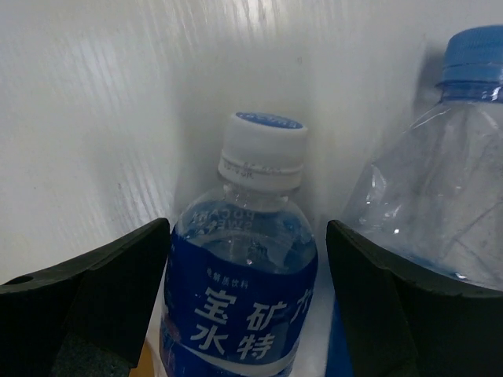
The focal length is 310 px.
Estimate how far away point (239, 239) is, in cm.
10.6
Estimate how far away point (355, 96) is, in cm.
13.9
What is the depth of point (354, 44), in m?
0.131
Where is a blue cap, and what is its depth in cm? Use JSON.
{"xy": [474, 54], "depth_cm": 10.6}
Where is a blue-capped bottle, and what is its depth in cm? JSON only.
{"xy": [244, 259], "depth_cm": 10.2}
